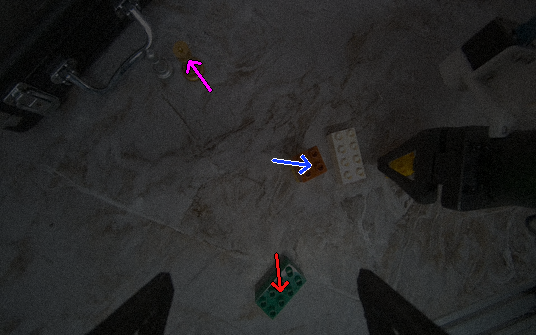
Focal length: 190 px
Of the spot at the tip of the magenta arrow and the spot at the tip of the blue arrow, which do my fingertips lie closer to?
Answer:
The closer one is the spot at the tip of the blue arrow.
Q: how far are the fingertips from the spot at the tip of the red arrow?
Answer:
Approximately 16.8 cm.
